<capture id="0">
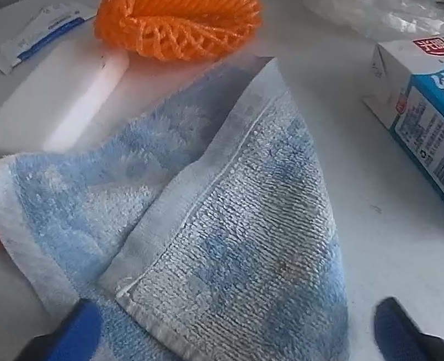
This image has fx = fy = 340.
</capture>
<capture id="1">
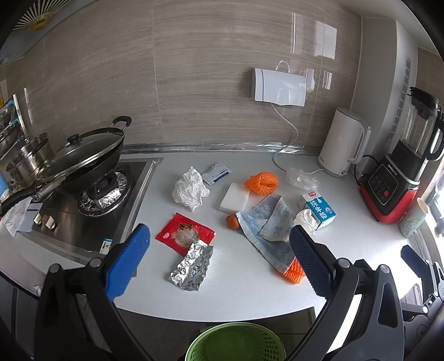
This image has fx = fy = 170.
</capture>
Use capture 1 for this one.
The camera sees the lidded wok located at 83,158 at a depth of 30 cm.
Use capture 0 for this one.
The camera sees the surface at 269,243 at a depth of 13 cm.
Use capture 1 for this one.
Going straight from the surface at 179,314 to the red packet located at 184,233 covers 19 cm.
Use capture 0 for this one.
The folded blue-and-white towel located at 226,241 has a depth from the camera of 13 cm.
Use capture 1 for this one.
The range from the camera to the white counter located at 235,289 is 29 cm.
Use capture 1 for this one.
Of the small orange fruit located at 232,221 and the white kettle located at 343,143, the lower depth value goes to the small orange fruit.
